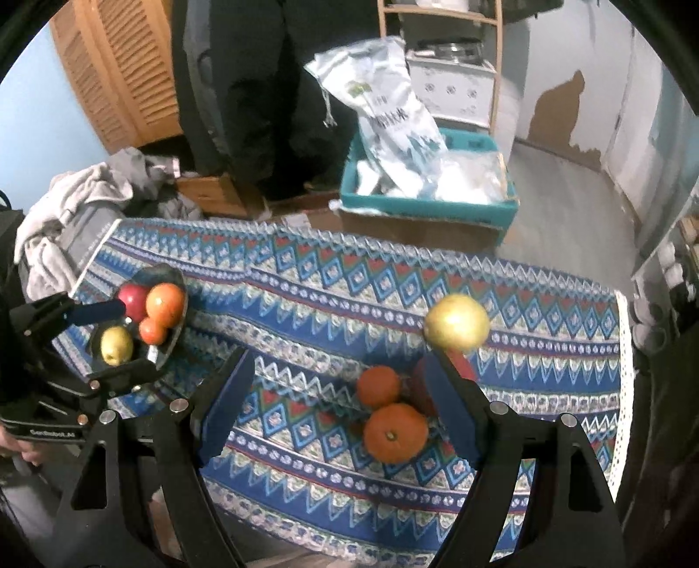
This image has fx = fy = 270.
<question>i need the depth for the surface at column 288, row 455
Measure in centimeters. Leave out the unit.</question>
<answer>25.1</answer>
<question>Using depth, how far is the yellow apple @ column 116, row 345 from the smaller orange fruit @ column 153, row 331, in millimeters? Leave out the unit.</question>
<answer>80</answer>
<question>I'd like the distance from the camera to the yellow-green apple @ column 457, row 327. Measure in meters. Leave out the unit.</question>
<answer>0.255</answer>
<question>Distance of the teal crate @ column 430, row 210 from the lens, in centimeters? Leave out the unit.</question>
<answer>45.9</answer>
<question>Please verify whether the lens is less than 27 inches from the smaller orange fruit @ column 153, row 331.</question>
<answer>yes</answer>
